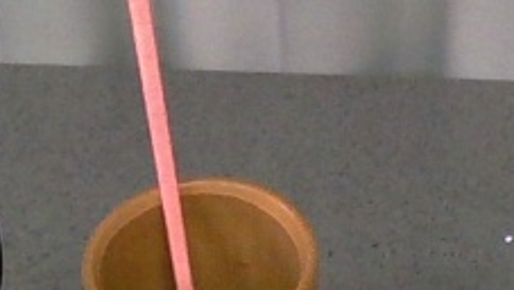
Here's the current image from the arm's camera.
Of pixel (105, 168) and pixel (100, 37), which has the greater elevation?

pixel (100, 37)

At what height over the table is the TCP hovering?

11.0 inches

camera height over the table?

13.8 inches

